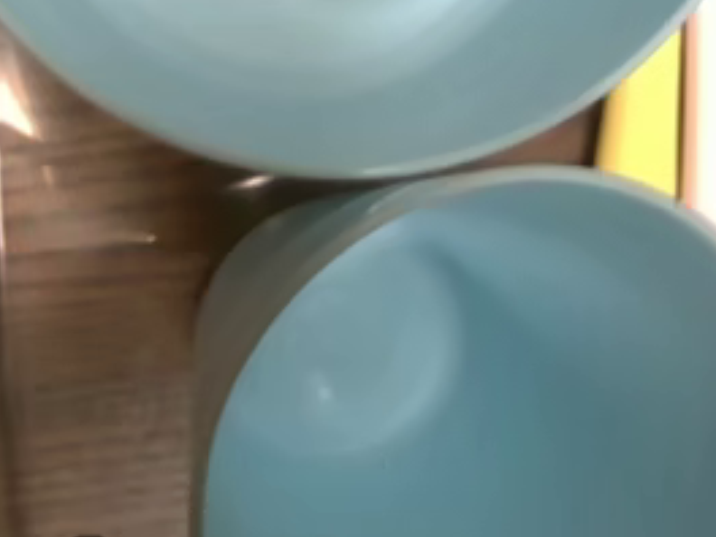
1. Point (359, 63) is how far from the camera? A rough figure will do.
Around 0.16 m.
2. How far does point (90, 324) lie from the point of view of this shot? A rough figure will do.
Around 0.18 m.
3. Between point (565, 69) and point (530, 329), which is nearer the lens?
Point (565, 69).
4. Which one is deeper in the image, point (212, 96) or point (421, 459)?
Point (421, 459).
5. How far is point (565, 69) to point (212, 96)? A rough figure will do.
Around 0.05 m.
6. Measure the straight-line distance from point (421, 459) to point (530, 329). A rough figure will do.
Around 0.04 m.
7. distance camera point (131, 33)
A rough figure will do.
Around 0.15 m.
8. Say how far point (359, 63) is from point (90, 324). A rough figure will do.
Around 0.08 m.
